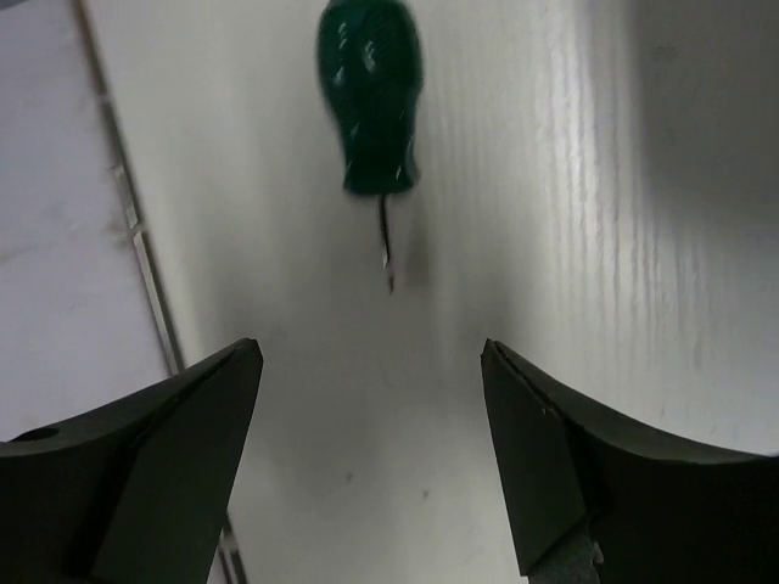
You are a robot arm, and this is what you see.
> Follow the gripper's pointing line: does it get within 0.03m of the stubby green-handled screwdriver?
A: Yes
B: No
B
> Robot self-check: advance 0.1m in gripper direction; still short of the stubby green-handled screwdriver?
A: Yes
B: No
B
